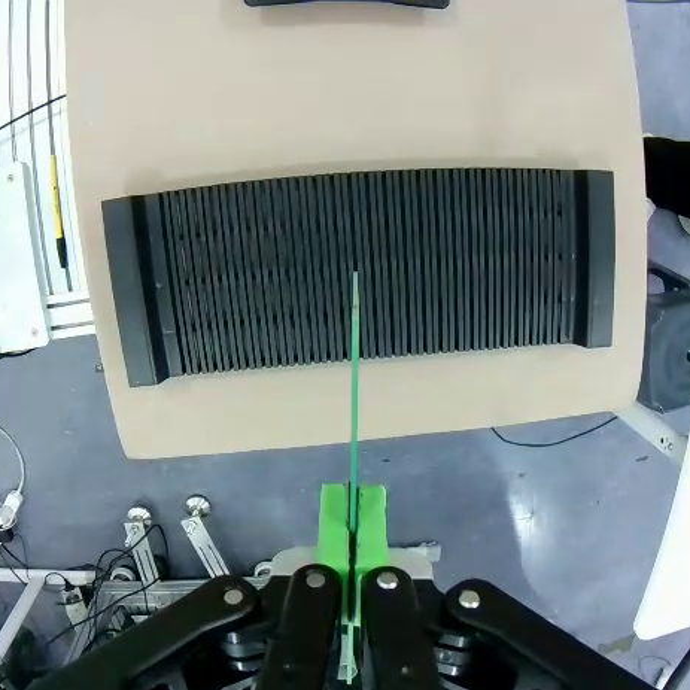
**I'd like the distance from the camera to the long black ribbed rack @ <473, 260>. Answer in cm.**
~49.4 centimetres

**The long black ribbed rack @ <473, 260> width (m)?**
~0.178 metres

